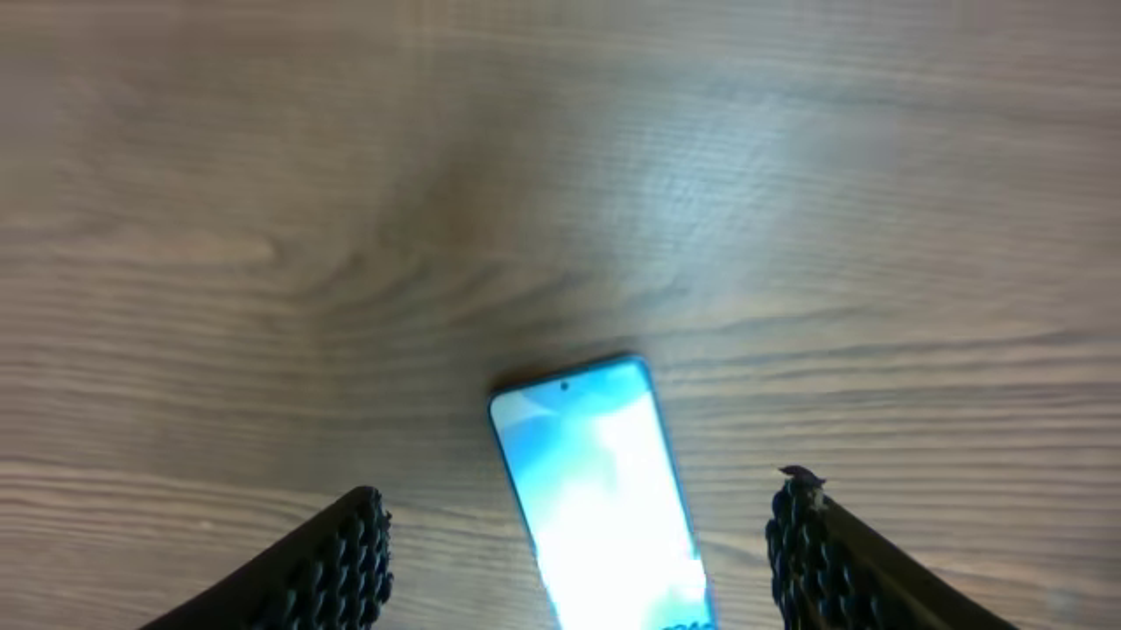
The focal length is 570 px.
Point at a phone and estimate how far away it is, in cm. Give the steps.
Location: (578, 420)
Endpoints: (529, 530), (678, 489)
Apparent size = sqrt((678 - 529)^2 + (530 - 489)^2) = 155 px
True size ≈ 7.4 cm
Depth = focal length * true size / apparent size = 570 * 7.4 / 155 = 27.2 cm
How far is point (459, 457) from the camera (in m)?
0.27
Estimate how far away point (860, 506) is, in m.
0.28
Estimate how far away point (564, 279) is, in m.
0.26
